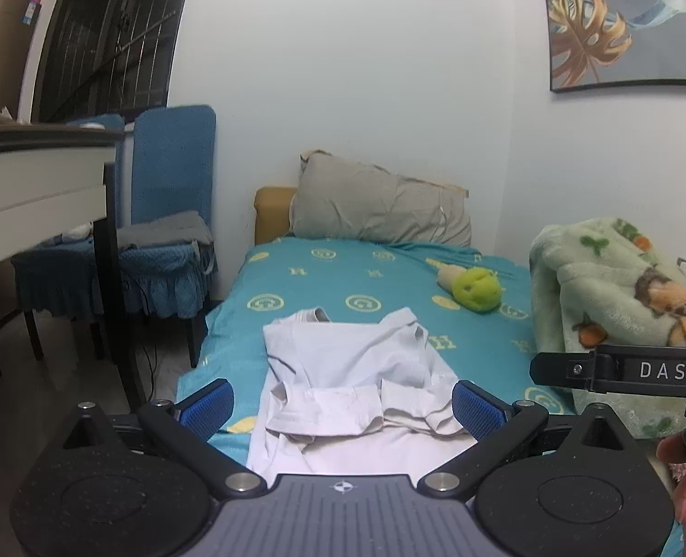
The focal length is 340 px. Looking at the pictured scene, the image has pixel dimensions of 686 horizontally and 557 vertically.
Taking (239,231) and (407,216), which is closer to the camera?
(407,216)

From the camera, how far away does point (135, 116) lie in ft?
3.85

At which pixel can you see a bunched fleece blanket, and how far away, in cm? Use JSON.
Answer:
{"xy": [614, 302], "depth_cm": 34.3}

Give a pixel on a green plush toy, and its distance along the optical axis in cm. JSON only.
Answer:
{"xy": [475, 289], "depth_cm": 75.8}

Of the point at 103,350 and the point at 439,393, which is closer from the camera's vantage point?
the point at 439,393

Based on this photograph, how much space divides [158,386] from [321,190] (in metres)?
0.87

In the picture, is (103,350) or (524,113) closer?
(103,350)

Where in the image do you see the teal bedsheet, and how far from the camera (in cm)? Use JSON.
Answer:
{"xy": [367, 280], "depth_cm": 84.8}

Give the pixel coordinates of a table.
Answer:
(38, 165)

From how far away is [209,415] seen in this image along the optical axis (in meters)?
0.11

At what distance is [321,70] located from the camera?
3.948ft

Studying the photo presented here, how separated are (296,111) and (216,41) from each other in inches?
19.48

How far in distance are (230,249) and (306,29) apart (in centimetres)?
100.1

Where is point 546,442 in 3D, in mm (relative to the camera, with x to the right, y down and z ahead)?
(61, 48, 80)

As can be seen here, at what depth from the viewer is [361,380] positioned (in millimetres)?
403

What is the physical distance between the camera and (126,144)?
1.15m

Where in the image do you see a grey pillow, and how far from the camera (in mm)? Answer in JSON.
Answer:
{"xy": [381, 207], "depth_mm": 1188}

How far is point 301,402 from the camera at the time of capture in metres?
0.33

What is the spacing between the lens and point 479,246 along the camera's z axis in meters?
1.53

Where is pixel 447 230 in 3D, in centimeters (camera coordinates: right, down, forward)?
(38.6, -17.9, 121.1)

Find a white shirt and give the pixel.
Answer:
[353, 385]

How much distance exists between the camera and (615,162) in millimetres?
795

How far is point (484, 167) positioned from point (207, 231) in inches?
47.55
